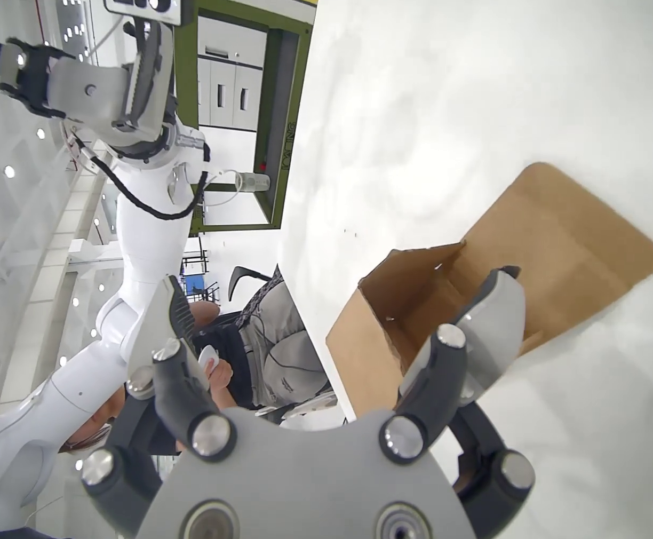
pixel 485,201 depth from viewpoint (cm) = 17
pixel 105,482 depth from viewpoint (cm) = 6
pixel 56,424 depth from viewpoint (cm) = 36
pixel 138,10 depth from viewpoint (cm) = 17
